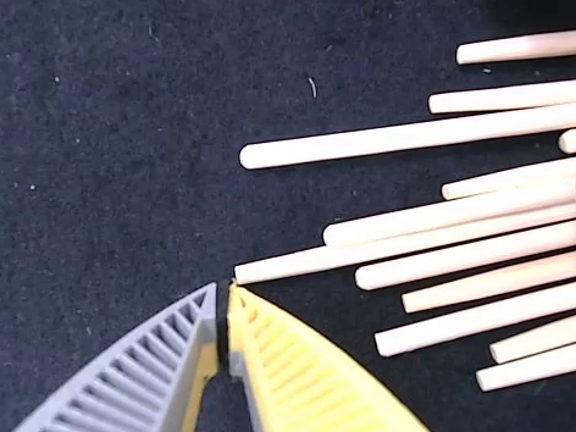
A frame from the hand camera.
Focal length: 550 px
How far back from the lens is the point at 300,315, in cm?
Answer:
13.2 centimetres.
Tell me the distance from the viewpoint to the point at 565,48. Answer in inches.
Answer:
5.4 inches.
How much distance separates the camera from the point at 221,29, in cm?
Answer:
13.9 centimetres.
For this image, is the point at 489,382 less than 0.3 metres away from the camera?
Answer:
Yes.
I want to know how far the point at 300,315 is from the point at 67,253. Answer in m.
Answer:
0.058 metres.
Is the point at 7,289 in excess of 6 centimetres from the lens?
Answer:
Yes.
